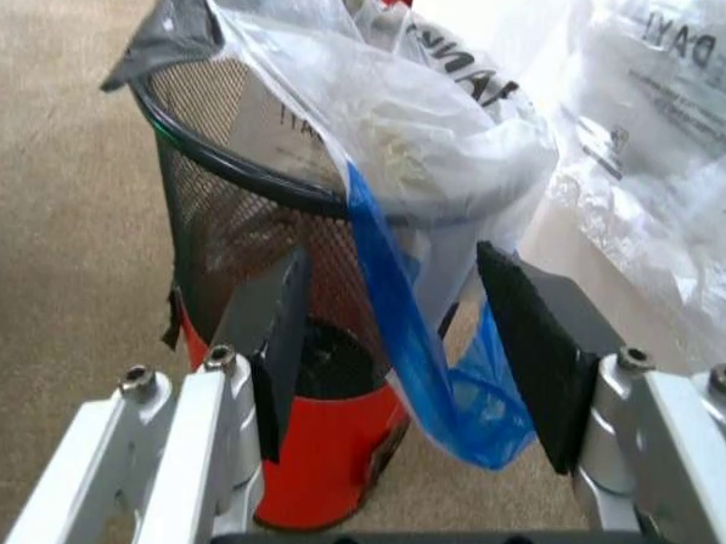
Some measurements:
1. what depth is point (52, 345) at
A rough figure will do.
about 37 cm
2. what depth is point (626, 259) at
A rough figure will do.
about 29 cm
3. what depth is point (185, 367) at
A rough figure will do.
about 40 cm
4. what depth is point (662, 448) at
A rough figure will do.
about 7 cm
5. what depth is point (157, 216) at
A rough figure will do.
about 52 cm
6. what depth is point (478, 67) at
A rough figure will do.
about 25 cm
